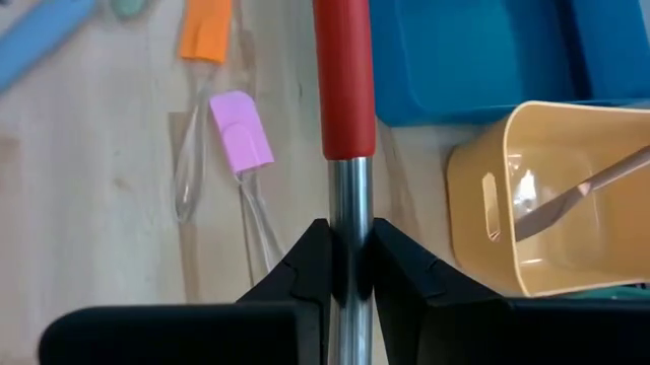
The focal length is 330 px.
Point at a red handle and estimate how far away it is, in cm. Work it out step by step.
Pixel: (341, 16)
Edge pixels: (319, 80), (372, 77)
Size in pixels = √((372 − 319)² + (80 − 77)²) = 53 px
Actual size ≈ 1.4 cm
Distance = focal length × actual size / size in pixels = 330 × 1.4 / 53 = 8.7 cm
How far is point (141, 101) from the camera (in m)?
0.230
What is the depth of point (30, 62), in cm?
20.8
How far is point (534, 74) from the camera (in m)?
0.337
